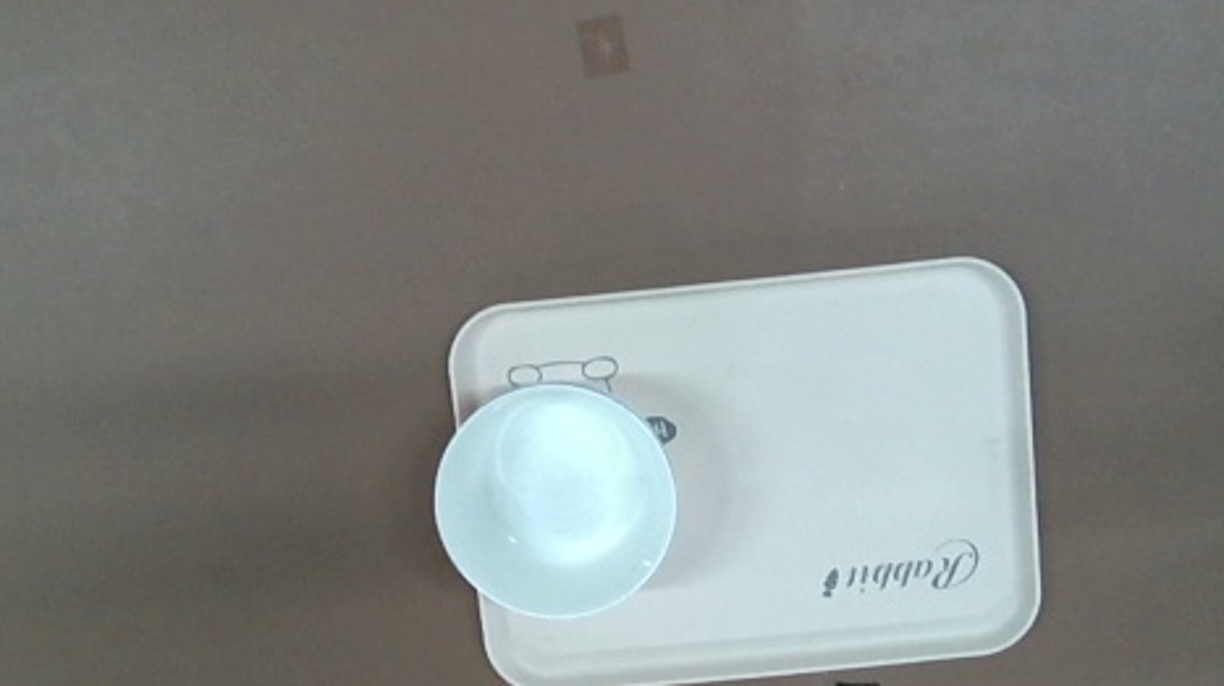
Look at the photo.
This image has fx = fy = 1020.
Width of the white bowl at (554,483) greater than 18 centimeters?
No
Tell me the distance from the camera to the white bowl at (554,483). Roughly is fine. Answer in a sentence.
Measured from the camera, the white bowl at (554,483) is 54 centimeters away.
